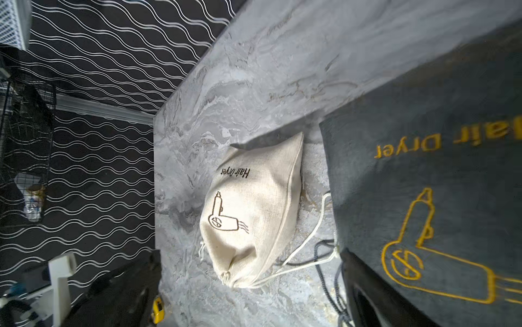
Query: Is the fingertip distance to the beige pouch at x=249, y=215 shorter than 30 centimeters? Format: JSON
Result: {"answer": true}
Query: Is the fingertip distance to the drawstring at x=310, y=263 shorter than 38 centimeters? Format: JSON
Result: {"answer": true}
